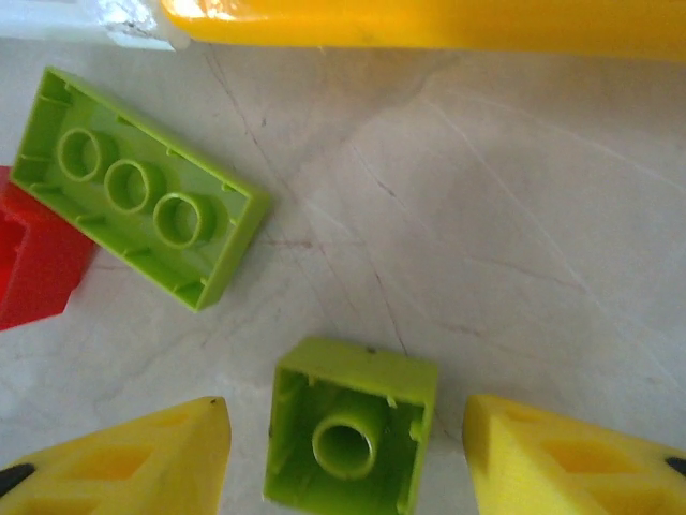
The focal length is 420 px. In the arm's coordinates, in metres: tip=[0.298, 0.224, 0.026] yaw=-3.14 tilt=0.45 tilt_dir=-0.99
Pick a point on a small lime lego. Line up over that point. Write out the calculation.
Small lime lego: at (353, 440)
Going straight down, the gripper lands at: (344, 418)
Offset right in the image ≈ 0.003 m
Offset up in the image ≈ -0.005 m
Image right, in the arm's axes = (cos(yaw), sin(yaw)) = (cos(-3.14), sin(-3.14)) = (-1.000, -0.002)
Image up, in the arm's axes = (-sin(yaw), cos(yaw)) = (0.002, -1.000)
Move = offset right × image right + offset up × image up = 0.003 × (-1.000, -0.002) + (-0.005) × (0.002, -1.000) = (-0.003, 0.005) m
New position = tip + move = (0.298, 0.224) + (-0.003, 0.005) = (0.295, 0.229) m
Distance to move = √((-0.003)² + 0.005²) = 0.006 m
Lined up before the move (within 0.02 m)? 0.006 < 0.02, so yes
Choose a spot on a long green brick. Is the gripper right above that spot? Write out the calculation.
Long green brick: at (135, 182)
Going straight down, the gripper lands at: (344, 418)
Offset right in the image ≈ -0.053 m
Offset up in the image ≈ 0.053 m
Image right, in the arm's axes = (cos(yaw), sin(yaw)) = (cos(-3.14), sin(-3.14)) = (-1.000, -0.002)
Image up, in the arm's axes = (-sin(yaw), cos(yaw)) = (0.002, -1.000)
Move = offset right × image right + offset up × image up = -0.053 × (-1.000, -0.002) + 0.053 × (0.002, -1.000) = (0.053, -0.053) m
New position = tip + move = (0.298, 0.224) + (0.053, -0.053) = (0.351, 0.171) m
Distance to move = √(0.053² + (-0.053)²) = 0.075 m
Lined up (within 0.02 m)? 0.075 ≥ 0.02, so no
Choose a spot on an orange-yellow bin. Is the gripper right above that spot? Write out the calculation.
Orange-yellow bin: at (428, 21)
Going straight down, the gripper lands at: (344, 418)
Offset right in the image ≈ 0.019 m
Offset up in the image ≈ 0.071 m
Image right, in the arm's axes = (cos(yaw), sin(yaw)) = (cos(-3.14), sin(-3.14)) = (-1.000, -0.002)
Image up, in the arm's axes = (-sin(yaw), cos(yaw)) = (0.002, -1.000)
Move = offset right × image right + offset up × image up = 0.019 × (-1.000, -0.002) + 0.071 × (0.002, -1.000) = (-0.019, -0.071) m
New position = tip + move = (0.298, 0.224) + (-0.019, -0.071) = (0.279, 0.153) m
Distance to move = √((-0.019)² + (-0.071)²) = 0.073 m
Lined up (within 0.02 m)? 0.073 ≥ 0.02, so no
